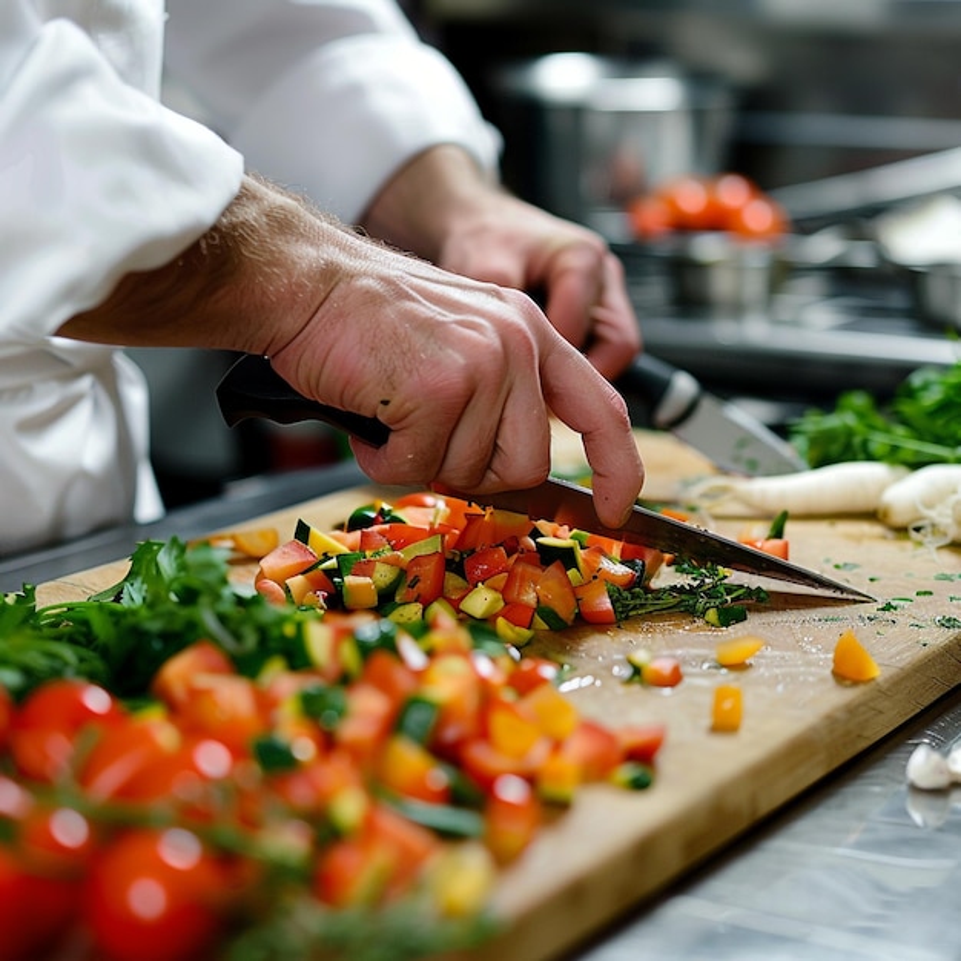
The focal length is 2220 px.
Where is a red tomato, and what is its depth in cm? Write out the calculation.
Position in the image: (59, 725)
Edge pixels: (16, 762), (103, 688)
Apparent size = sqrt((103 - 16)^2 + (762 - 688)^2) = 114 px
Physical size: about 4.1 cm
Distance = focal length * physical size / apparent size = 2220 * 4.1 / 114 = 79.8 cm
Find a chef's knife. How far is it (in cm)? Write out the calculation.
Position in the image: (534, 502)
Edge pixels: (221, 383), (871, 599)
Apparent size = sqrt((871 - 221)^2 + (599 - 383)^2) = 685 px
Physical size: about 31.9 cm
Distance = focal length * physical size / apparent size = 2220 * 31.9 / 685 = 103.4 cm
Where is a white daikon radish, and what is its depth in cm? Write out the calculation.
Position in the image: (802, 490)
Edge pixels: (685, 498), (908, 473)
Apparent size = sqrt((908 - 685)^2 + (498 - 473)^2) = 224 px
Physical size: about 11.9 cm
Distance = focal length * physical size / apparent size = 2220 * 11.9 / 224 = 117.9 cm
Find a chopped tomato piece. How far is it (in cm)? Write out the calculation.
Position in the image: (558, 593)
Edge pixels: (548, 565), (568, 624)
Apparent size = sqrt((568 - 548)^2 + (624 - 565)^2) = 62 px
Physical size: about 2.8 cm
Distance = focal length * physical size / apparent size = 2220 * 2.8 / 62 = 100.3 cm
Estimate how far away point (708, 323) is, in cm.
163.6
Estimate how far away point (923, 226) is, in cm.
164.0
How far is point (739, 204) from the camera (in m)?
1.740
